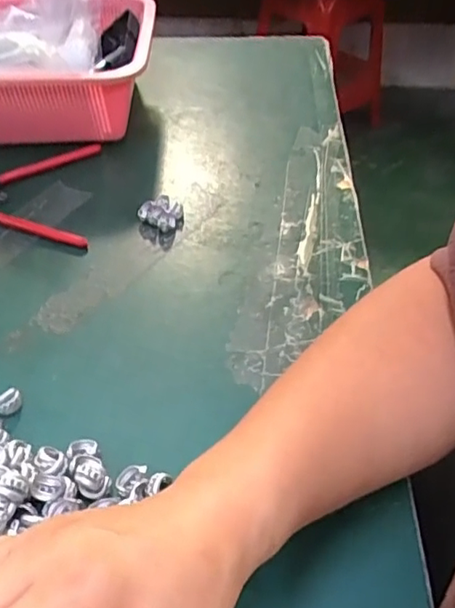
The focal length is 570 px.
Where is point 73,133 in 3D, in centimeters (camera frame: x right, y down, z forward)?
(-14.8, -16.3, 55.5)

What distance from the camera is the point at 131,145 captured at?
1.899 feet

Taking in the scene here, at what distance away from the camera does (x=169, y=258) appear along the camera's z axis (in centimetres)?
44.9

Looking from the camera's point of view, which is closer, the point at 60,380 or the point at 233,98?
the point at 60,380

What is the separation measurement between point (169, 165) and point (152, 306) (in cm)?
18.2

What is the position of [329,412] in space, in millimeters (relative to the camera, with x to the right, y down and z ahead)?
(46, 49, 259)

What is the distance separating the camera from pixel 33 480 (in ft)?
0.989

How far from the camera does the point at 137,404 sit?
0.355 m

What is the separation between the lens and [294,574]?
0.273 meters

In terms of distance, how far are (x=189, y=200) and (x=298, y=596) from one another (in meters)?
0.341

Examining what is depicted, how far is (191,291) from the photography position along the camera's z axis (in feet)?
1.392

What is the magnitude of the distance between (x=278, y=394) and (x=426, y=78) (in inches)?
96.84

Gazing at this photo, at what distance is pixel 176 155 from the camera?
0.550 metres

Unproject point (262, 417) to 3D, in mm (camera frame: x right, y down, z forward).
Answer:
(17, 54, 271)

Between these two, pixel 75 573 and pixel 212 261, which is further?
pixel 212 261

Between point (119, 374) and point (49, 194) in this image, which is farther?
point (49, 194)

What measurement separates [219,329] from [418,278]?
0.138 metres

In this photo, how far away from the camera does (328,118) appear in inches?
24.63

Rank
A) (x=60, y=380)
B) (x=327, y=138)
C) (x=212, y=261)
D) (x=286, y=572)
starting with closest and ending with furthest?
(x=286, y=572) → (x=60, y=380) → (x=212, y=261) → (x=327, y=138)

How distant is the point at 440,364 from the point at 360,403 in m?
0.056

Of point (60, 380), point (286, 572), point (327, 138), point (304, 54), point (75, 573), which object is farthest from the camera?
point (304, 54)

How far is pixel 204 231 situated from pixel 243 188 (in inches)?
2.95

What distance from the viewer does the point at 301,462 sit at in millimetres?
241
